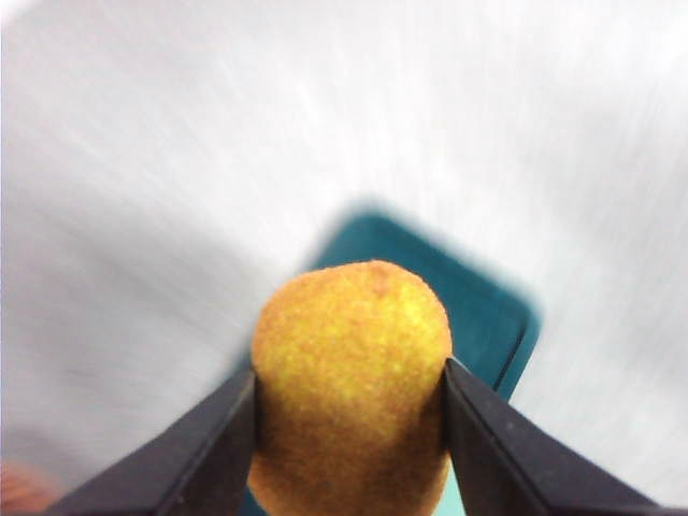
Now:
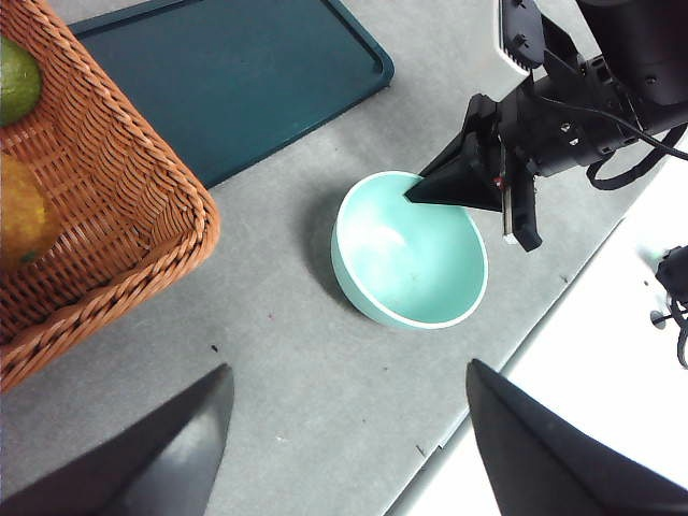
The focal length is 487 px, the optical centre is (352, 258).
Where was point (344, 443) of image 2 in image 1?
out of view
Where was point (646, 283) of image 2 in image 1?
out of view
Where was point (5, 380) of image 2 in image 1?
out of view
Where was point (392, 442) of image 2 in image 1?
out of view
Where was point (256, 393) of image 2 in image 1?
out of view
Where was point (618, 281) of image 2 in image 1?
out of view
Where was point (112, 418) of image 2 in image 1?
out of view
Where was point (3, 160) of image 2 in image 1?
out of view
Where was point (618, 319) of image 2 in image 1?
out of view
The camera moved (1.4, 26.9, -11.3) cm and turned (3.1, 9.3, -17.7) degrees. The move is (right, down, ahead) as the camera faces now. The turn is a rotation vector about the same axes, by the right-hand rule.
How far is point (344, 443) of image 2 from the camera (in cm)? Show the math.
In image 1: out of view, so can't triangulate
Depth ≈ 32.6 cm
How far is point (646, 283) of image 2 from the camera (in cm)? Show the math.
In image 1: out of view, so can't triangulate
Depth ≈ 49.0 cm
